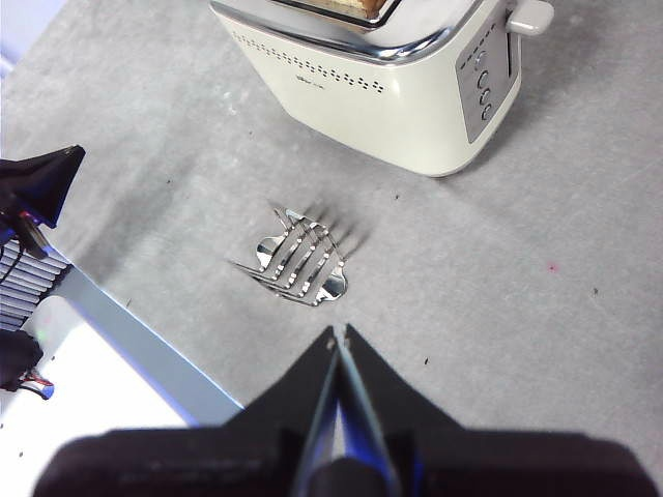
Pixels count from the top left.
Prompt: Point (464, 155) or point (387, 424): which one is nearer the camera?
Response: Point (387, 424).

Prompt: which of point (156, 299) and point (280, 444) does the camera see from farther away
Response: Point (156, 299).

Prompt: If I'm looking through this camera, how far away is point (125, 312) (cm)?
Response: ~54.0 centimeters.

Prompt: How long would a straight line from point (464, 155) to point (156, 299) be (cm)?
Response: ~36.5 centimeters.

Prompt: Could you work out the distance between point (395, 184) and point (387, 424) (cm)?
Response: ~41.2 centimeters.

